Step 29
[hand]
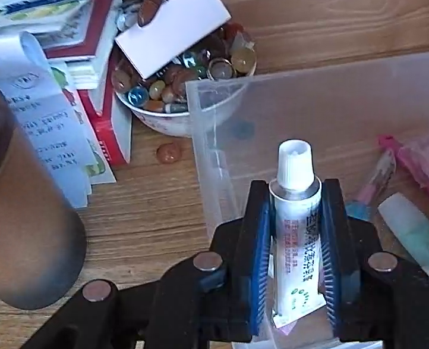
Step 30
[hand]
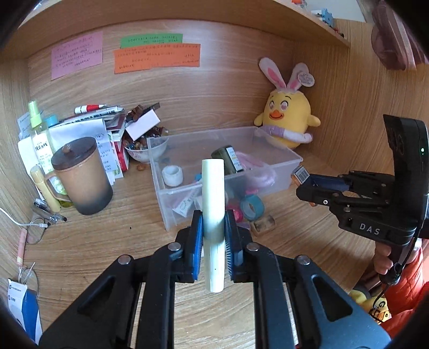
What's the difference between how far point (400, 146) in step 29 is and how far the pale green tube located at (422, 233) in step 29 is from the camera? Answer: Depth difference is 1.8 inches.
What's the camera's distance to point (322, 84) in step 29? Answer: The camera is 8.6 inches from point (322, 84) in step 29.
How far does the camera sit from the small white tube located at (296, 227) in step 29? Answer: I'd say 4.3 inches.
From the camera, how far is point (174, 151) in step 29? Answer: It's about 11.0 inches away.
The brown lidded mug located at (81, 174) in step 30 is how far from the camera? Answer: That's 7.4 inches.
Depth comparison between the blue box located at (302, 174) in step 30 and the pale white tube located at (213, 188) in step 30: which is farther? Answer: I'd go with the blue box.
